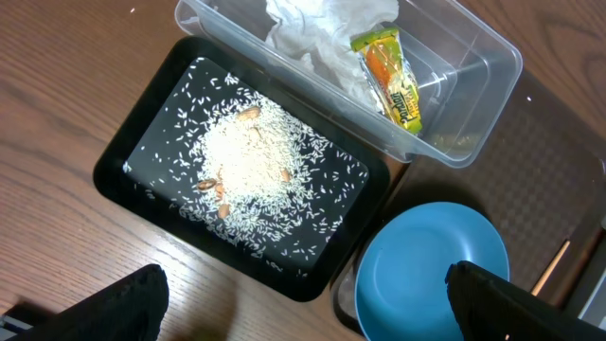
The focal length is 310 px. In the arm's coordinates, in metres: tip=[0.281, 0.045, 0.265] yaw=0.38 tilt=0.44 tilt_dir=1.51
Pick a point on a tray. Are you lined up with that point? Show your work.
Tray: pixel (146, 170)
Going straight down, the gripper lands at: (257, 186)
Offset right in the picture: about -0.123 m
Offset up in the picture: about 0.019 m
Picture right, in the arm's axes = (cos(yaw), sin(yaw)) = (cos(0.38), sin(0.38)) = (0.929, 0.371)
Picture up, in the arm's axes = (-sin(yaw), cos(yaw)) = (-0.371, 0.929)
Move = offset right * picture right + offset up * picture up = -0.123 * (0.929, 0.371) + 0.019 * (-0.371, 0.929) = (-0.121, -0.028) m
Goal = tip + move = (0.281, 0.045) + (-0.121, -0.028) = (0.160, 0.017) m
Length of the move = sqrt((-0.121)^2 + (-0.028)^2) = 0.124 m
Lined up (within 0.02 m)? 0.124 >= 0.02, so no
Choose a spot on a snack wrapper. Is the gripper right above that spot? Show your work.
Snack wrapper: pixel (377, 47)
Going straight down, the gripper lands at: (257, 186)
Offset right in the picture: about 0.125 m
Offset up in the picture: about 0.153 m
Picture right, in the arm's axes = (cos(yaw), sin(yaw)) = (cos(0.38), sin(0.38)) = (0.929, 0.371)
Picture up, in the arm's axes = (-sin(yaw), cos(yaw)) = (-0.371, 0.929)
Move = offset right * picture right + offset up * picture up = 0.125 * (0.929, 0.371) + 0.153 * (-0.371, 0.929) = (0.059, 0.189) m
Goal = tip + move = (0.281, 0.045) + (0.059, 0.189) = (0.340, 0.234) m
Length of the move = sqrt(0.059^2 + 0.189^2) = 0.198 m
Lined up (within 0.02 m)? 0.198 >= 0.02, so no
